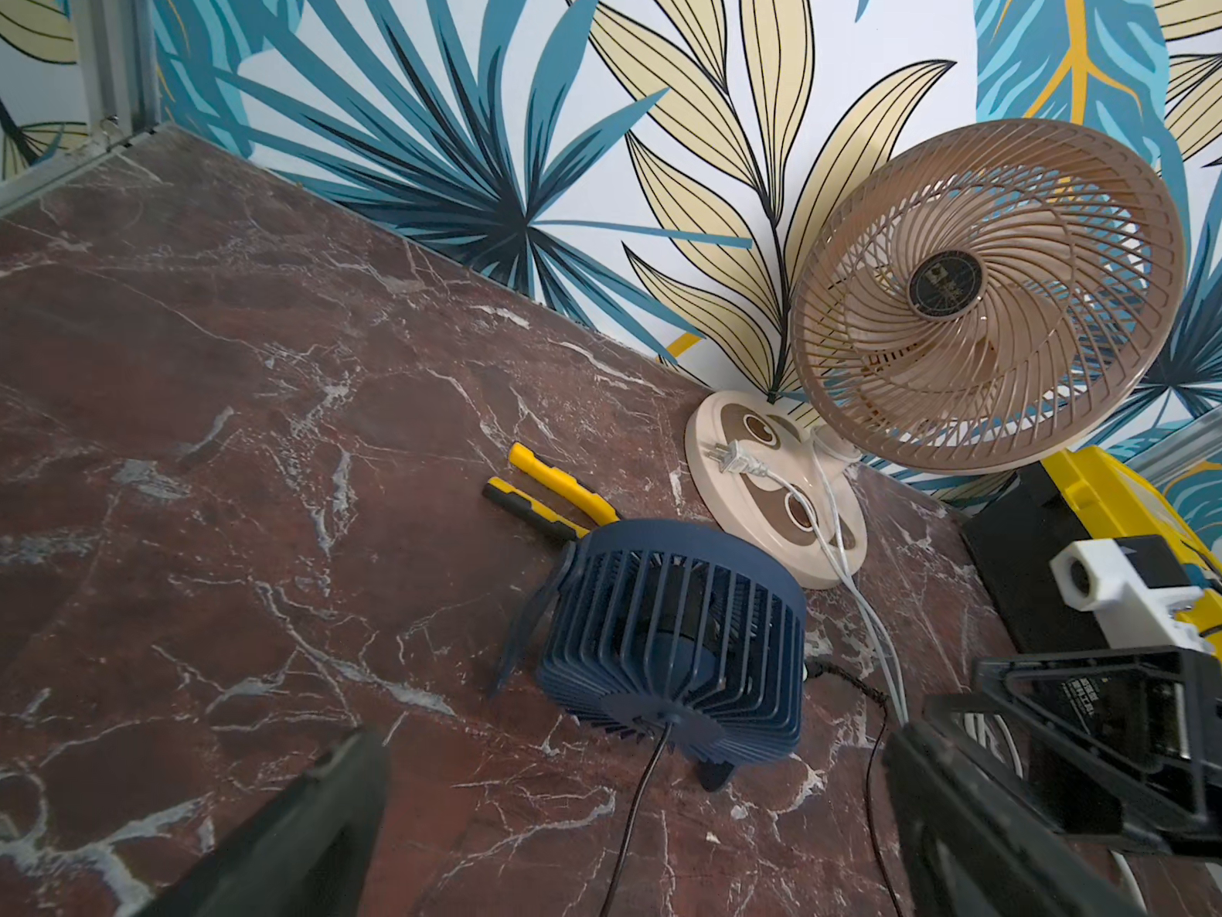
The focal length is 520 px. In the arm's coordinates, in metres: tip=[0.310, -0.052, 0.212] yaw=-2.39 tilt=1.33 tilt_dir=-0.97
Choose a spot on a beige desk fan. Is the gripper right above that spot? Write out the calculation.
Beige desk fan: pixel (988, 284)
Going straight down, the gripper lands at: (379, 909)
Gap right in the picture ≈ 0.238 m
Gap up in the picture ≈ 0.295 m
Picture right, in the arm's axes = (cos(yaw), sin(yaw)) = (cos(-2.39), sin(-2.39)) = (-0.731, -0.683)
Picture up, in the arm's axes = (-sin(yaw), cos(yaw)) = (0.683, -0.731)
Move = gap right × picture right + gap up × picture up = 0.238 × (-0.731, -0.683) + 0.295 × (0.683, -0.731) = (0.028, -0.378) m
Goal = tip + move = (0.310, -0.052) + (0.028, -0.378) = (0.338, -0.430) m
Distance to move = √(0.028² + (-0.378)²) = 0.379 m
Lined up (within 0.02 m)? 0.379 ≥ 0.02, so no
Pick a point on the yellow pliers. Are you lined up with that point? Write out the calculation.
Yellow pliers: pixel (556, 480)
Going straight down, the gripper lands at: (379, 909)
Gap right in the picture ≈ 0.041 m
Gap up in the picture ≈ 0.230 m
Picture right, in the arm's axes = (cos(yaw), sin(yaw)) = (cos(-2.39), sin(-2.39)) = (-0.731, -0.683)
Picture up, in the arm's axes = (-sin(yaw), cos(yaw)) = (0.683, -0.731)
Move = gap right × picture right + gap up × picture up = 0.041 × (-0.731, -0.683) + 0.230 × (0.683, -0.731) = (0.127, -0.196) m
Goal = tip + move = (0.310, -0.052) + (0.127, -0.196) = (0.437, -0.248) m
Distance to move = √(0.127² + (-0.196)²) = 0.234 m
Lined up (within 0.02 m)? 0.234 ≥ 0.02, so no
